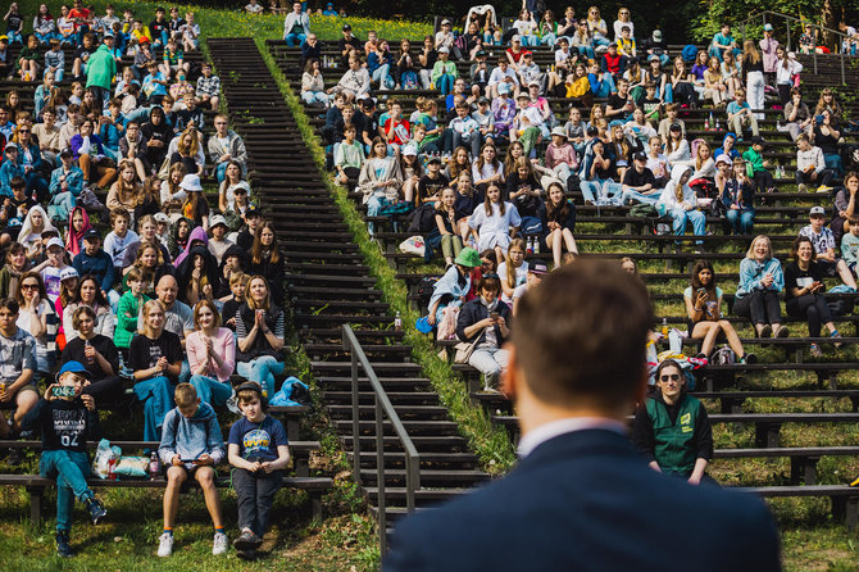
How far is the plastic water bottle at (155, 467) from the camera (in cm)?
921.9
